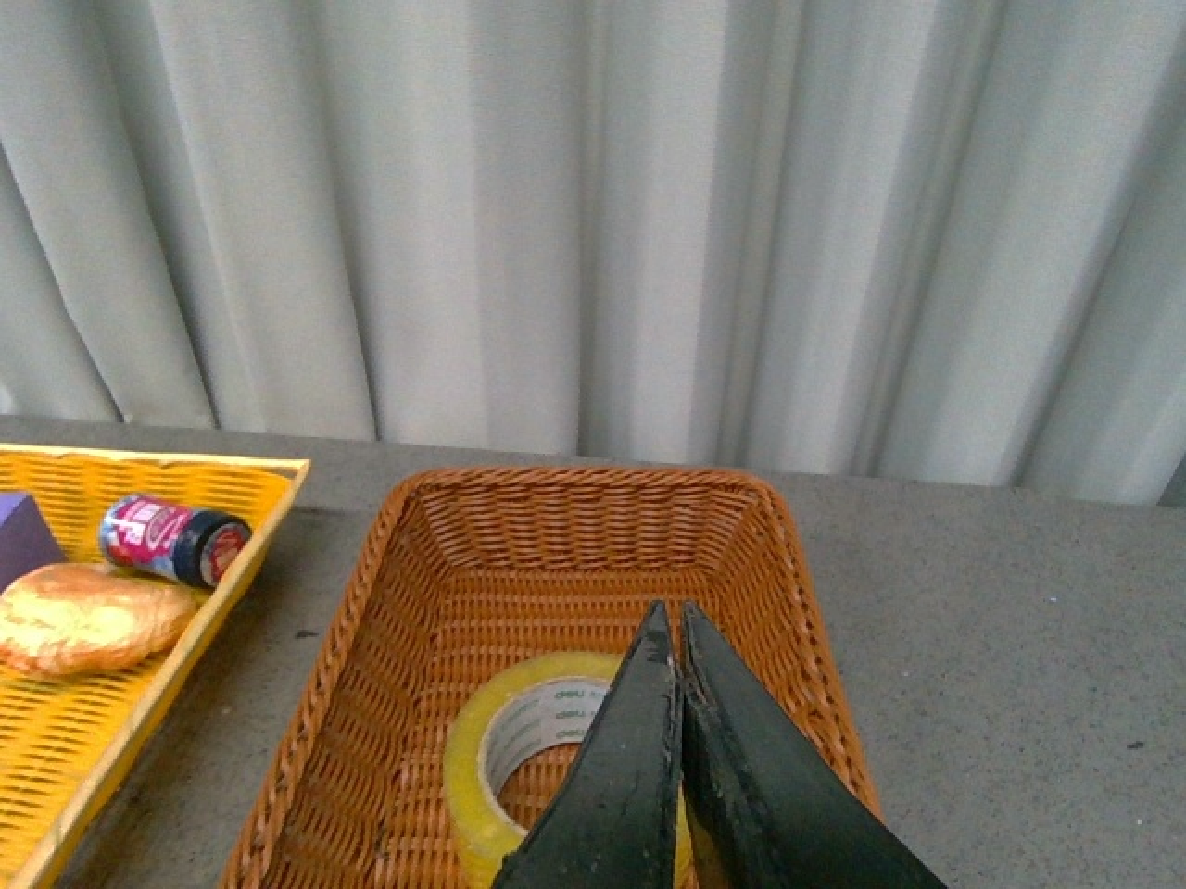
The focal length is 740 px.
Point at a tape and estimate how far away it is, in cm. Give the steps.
Position in the image: (542, 704)
Edge pixels: (453, 840), (565, 652)
Apparent size = √((565 − 453)² + (840 − 652)²) = 219 px
True size ≈ 9.7 cm
Depth = focal length × true size ÷ apparent size = 740 × 9.7 ÷ 219 = 32.8 cm
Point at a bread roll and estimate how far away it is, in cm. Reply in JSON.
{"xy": [71, 619], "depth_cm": 37.8}
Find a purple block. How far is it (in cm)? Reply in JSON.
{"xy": [30, 547], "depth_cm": 44.3}
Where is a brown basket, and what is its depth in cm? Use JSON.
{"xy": [492, 569], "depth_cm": 47.7}
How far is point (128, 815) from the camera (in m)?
0.346
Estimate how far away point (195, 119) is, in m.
0.465
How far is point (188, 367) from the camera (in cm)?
61.4
